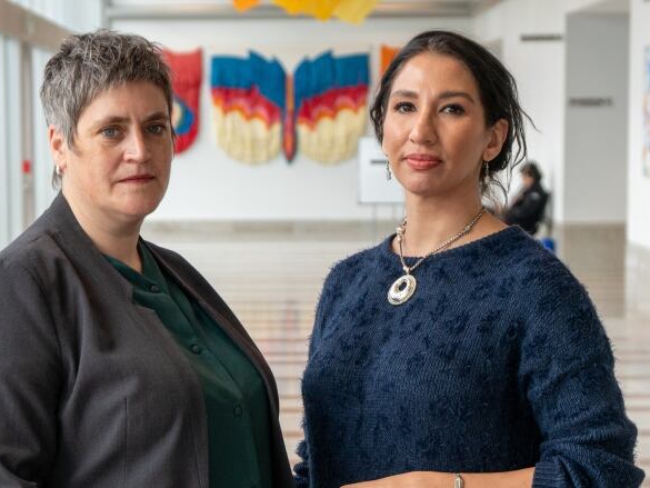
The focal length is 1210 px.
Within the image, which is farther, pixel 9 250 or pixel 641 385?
pixel 641 385

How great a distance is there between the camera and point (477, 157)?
7.24ft

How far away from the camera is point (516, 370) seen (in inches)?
80.9

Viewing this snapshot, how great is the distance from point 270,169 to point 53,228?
2232cm

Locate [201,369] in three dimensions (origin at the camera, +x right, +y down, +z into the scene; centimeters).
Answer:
(-21, 22, 207)

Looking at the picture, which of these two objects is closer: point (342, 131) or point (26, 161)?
point (26, 161)

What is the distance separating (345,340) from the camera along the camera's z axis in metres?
2.24

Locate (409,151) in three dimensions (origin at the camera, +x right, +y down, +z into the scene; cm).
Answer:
(15, -17, 218)

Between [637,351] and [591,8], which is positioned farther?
[591,8]

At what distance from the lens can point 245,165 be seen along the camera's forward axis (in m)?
24.2

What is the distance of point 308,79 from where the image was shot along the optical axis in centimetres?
2400

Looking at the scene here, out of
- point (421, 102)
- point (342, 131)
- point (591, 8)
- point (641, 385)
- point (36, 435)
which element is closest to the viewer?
point (36, 435)

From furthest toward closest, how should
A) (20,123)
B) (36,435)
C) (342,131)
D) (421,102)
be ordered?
(342,131) > (20,123) > (421,102) > (36,435)

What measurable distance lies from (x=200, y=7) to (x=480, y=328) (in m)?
22.2

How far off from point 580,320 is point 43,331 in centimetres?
86

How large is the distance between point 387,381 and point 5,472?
2.26 feet

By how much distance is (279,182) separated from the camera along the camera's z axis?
79.6 feet

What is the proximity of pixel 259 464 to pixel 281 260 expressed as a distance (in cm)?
1570

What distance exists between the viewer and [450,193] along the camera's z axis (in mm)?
2214

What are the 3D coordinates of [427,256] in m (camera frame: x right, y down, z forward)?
(0.19, 0.02, 2.22)

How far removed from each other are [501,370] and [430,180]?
370mm

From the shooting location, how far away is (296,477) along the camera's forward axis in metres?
2.47

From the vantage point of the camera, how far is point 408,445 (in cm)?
212
